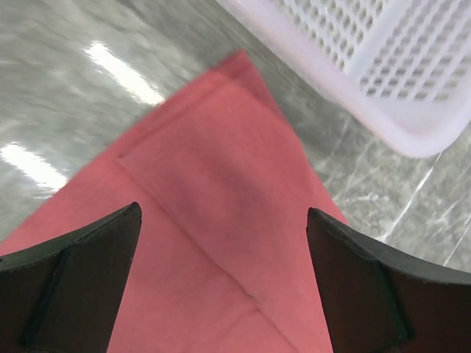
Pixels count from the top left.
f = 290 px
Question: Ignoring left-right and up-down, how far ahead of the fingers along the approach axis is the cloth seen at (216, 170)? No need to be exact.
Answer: It's 8 cm.

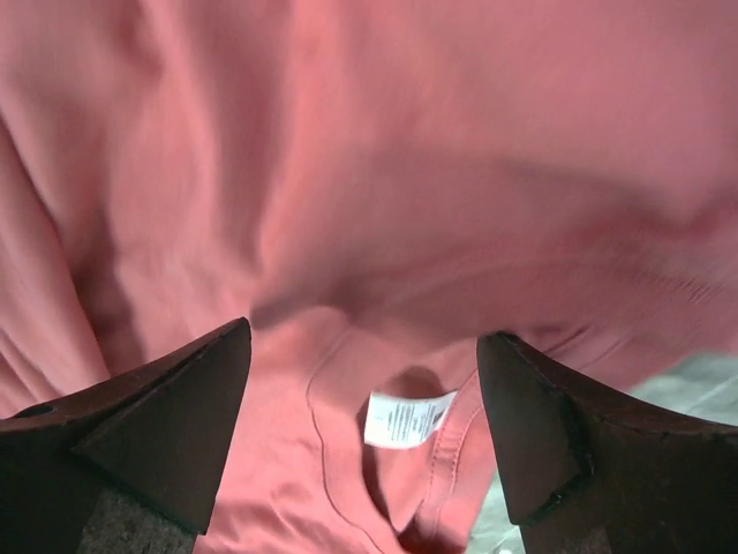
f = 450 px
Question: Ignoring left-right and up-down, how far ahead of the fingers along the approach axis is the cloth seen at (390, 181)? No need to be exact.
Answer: It's 2 cm.

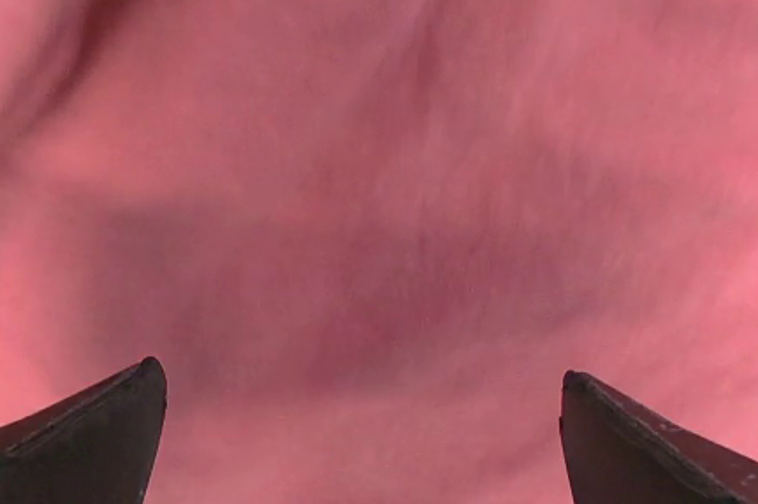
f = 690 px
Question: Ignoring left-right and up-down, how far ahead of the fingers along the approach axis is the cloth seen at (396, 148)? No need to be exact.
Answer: It's 5 cm.

